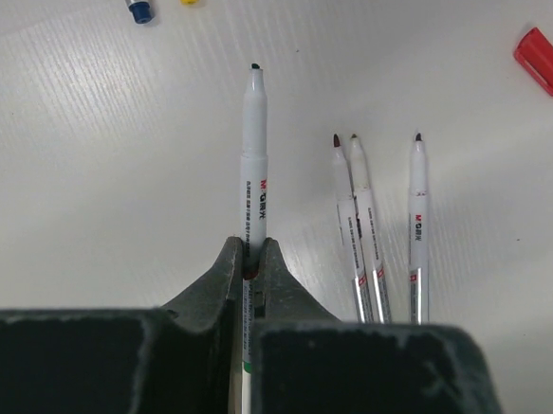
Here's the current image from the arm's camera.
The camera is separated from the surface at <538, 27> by 0.189 m.
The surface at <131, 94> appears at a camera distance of 0.200 m.
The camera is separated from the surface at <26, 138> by 0.206 m.
